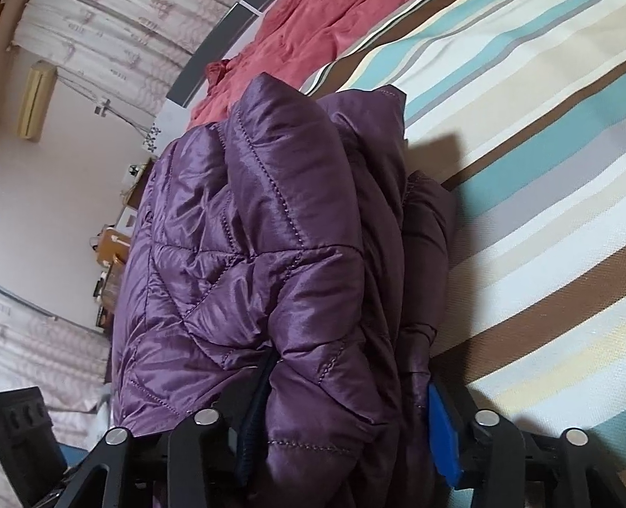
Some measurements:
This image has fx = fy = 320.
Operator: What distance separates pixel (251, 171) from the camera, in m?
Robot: It's roughly 0.101 m from the lens.
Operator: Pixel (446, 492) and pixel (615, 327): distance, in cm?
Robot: Just about 8.2 cm.
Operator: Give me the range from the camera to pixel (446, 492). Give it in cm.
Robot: Approximately 8.2 cm.
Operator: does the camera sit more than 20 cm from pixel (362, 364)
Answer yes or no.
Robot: No
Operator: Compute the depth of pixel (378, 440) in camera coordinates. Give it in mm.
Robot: Looks like 82 mm.
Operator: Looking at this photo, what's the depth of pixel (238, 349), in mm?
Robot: Depth: 107 mm.
